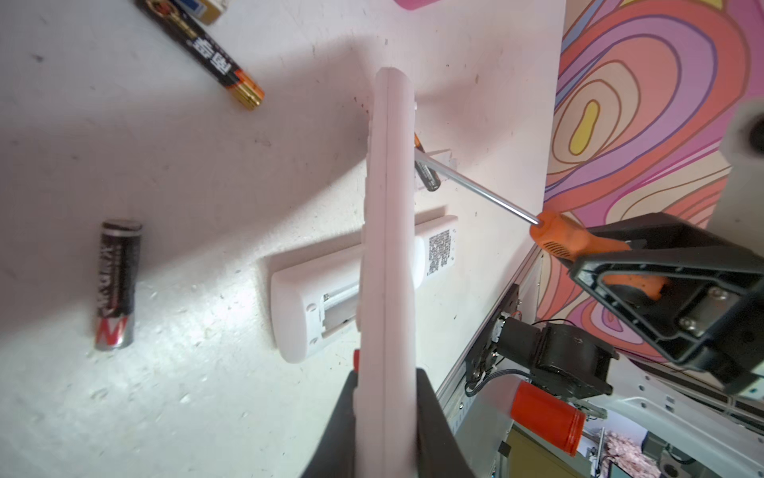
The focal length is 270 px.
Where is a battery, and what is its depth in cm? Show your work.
Location: (120, 233)
Endpoints: (111, 349), (122, 219)
Size in pixels = sqrt((122 - 111)^2 + (349 - 219)^2) = 130 px
Actual size ≈ 4.3 cm
Depth = focal length * actual size / size in pixels = 270 * 4.3 / 130 = 8.9 cm
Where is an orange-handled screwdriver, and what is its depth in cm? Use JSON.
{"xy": [561, 236], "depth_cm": 15.4}
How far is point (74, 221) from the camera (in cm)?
8.7
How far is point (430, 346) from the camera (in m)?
0.30
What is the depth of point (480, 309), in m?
0.40
